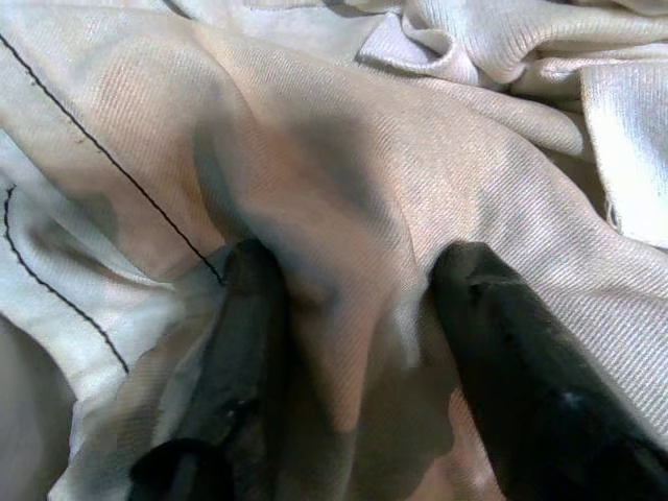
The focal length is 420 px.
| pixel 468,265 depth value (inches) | 3 |
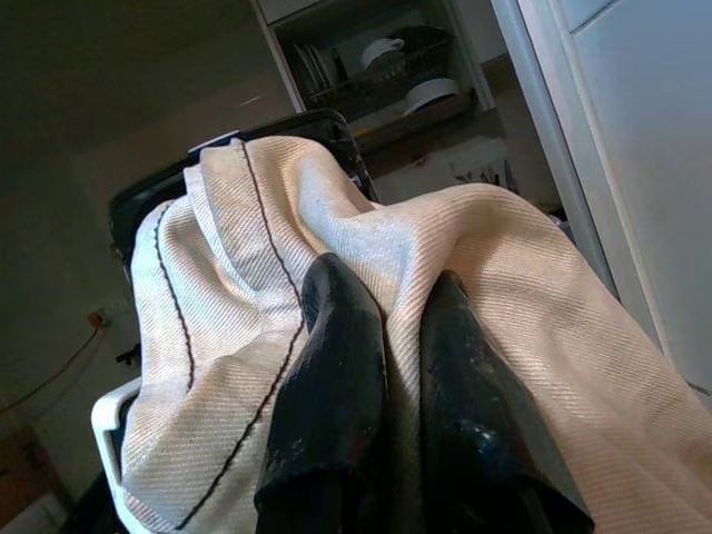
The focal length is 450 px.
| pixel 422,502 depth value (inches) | 2 |
